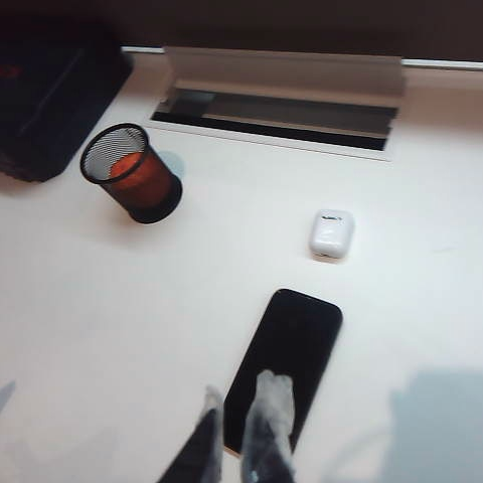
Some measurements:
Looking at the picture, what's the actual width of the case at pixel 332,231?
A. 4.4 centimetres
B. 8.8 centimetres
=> A.
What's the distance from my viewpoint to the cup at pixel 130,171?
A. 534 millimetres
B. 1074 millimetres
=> A.
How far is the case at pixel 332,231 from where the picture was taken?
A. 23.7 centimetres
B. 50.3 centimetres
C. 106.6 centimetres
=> B.
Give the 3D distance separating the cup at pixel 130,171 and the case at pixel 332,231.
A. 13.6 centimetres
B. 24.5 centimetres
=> B.
